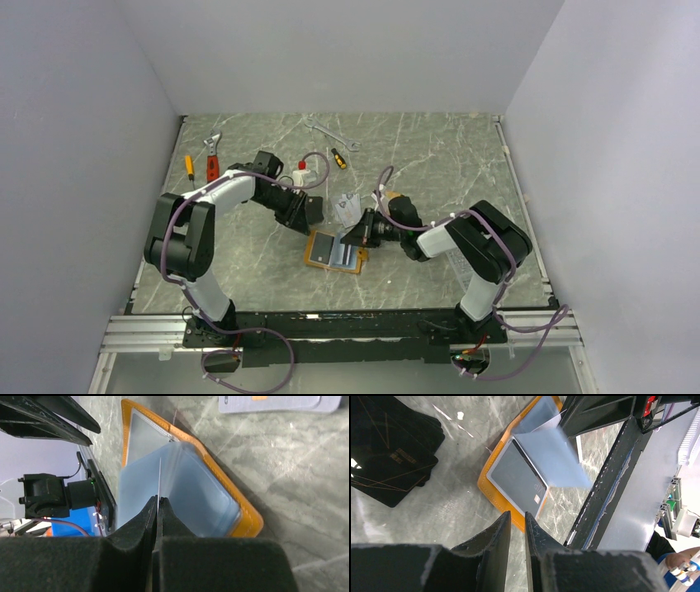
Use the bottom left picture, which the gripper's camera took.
Does the holder at (245,520) lie on the left-hand or right-hand side of the gripper? Answer: From what I can see, right.
the depth at the holder at (245,520) in centimetres? Answer: It's roughly 11.5 cm from the lens.
